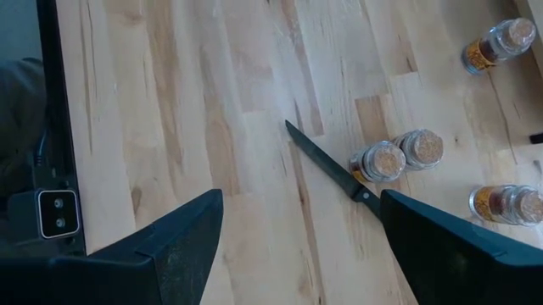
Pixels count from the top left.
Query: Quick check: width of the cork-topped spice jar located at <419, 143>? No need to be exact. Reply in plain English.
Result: I'd estimate 36 millimetres.
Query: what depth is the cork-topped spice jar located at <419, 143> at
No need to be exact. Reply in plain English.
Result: The depth is 256 millimetres.
